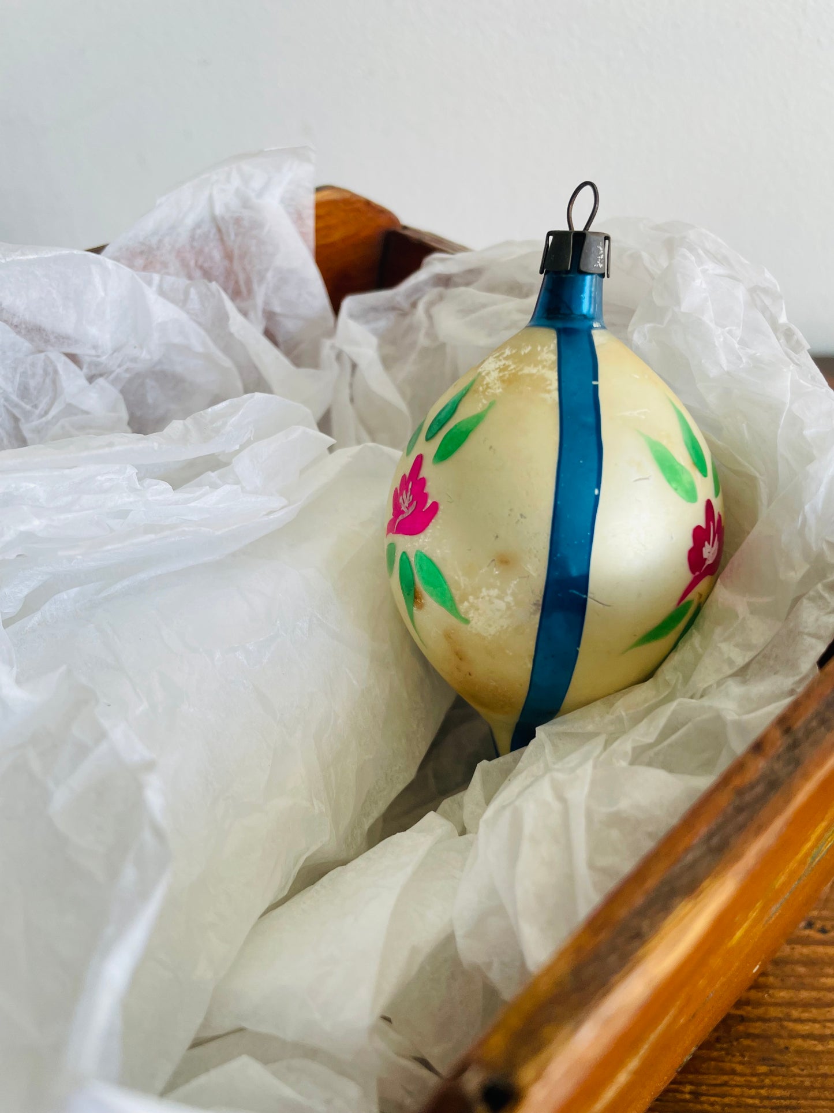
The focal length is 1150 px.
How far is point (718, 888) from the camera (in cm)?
13.5
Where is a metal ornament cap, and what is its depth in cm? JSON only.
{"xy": [577, 244], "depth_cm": 19.0}
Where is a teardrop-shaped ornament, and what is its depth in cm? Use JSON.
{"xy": [554, 512], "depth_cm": 17.7}
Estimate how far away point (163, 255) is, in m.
0.266
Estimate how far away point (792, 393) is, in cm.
20.5
